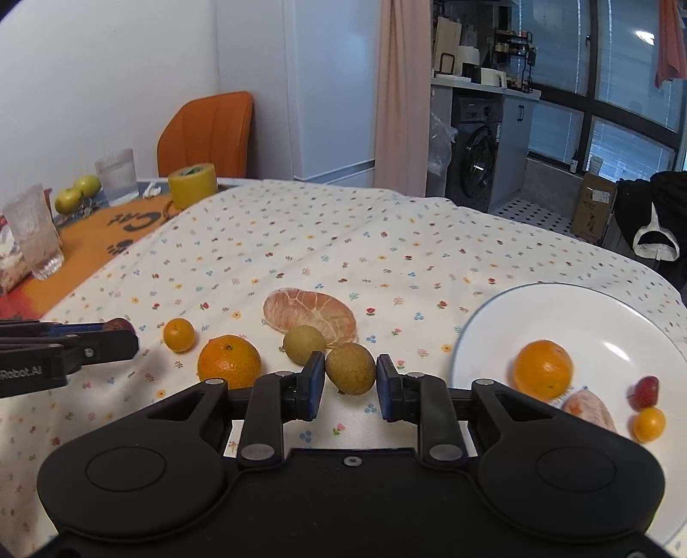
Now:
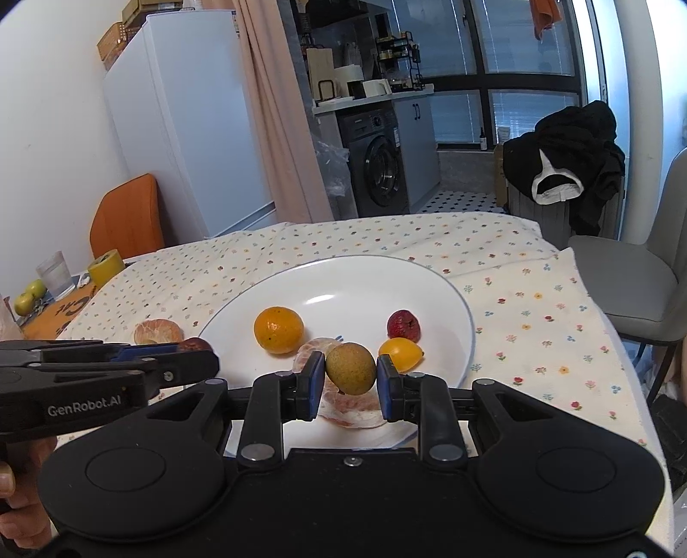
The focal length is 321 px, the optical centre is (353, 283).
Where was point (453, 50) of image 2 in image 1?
[569, 65]
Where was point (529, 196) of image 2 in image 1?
[629, 242]
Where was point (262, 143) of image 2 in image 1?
[380, 97]
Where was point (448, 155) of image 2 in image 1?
[536, 166]
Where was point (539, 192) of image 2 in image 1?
[639, 243]
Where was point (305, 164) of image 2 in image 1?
[417, 132]
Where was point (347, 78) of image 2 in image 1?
[463, 58]
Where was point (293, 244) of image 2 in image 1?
[474, 234]
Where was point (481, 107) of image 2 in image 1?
[581, 130]
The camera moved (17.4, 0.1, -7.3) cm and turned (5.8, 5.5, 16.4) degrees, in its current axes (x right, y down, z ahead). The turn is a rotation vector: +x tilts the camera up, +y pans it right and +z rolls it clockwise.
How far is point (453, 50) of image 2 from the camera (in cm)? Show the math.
Match in image 1: (569, 65)
Lens distortion: too large to triangulate
Depth by eye ≈ 199.6 cm
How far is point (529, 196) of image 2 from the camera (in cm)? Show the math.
Match in image 1: (629, 242)
Lens distortion: too large to triangulate
Depth by eye ≈ 90.4 cm
